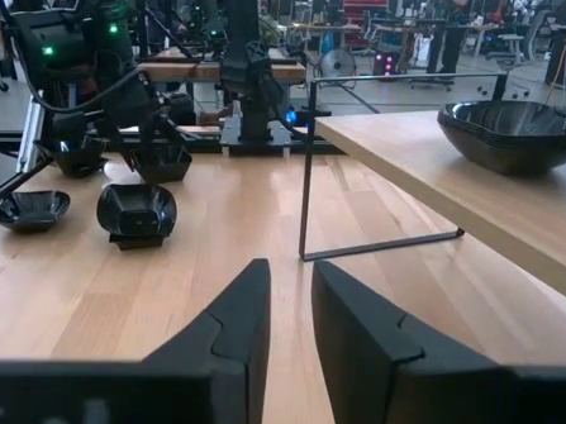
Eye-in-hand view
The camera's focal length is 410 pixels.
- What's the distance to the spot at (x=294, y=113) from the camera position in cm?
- 77.6 cm
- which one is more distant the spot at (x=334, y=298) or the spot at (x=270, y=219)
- the spot at (x=270, y=219)
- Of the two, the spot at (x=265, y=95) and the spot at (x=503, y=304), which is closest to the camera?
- the spot at (x=503, y=304)
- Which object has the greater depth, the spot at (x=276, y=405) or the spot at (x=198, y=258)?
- the spot at (x=198, y=258)
